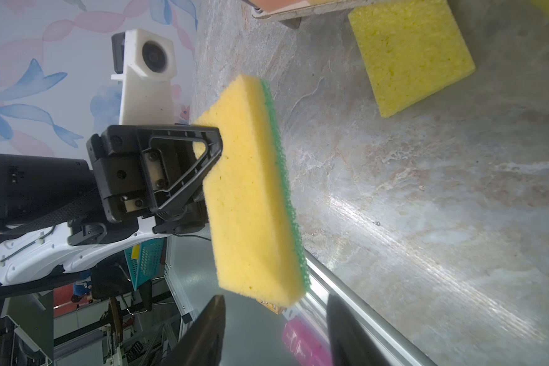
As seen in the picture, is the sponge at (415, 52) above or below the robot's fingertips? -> above
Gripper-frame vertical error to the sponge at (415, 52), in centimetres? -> up by 10.6
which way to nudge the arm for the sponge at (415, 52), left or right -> right
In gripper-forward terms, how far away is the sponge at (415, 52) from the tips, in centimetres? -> 17.2
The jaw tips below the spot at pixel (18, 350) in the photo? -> no
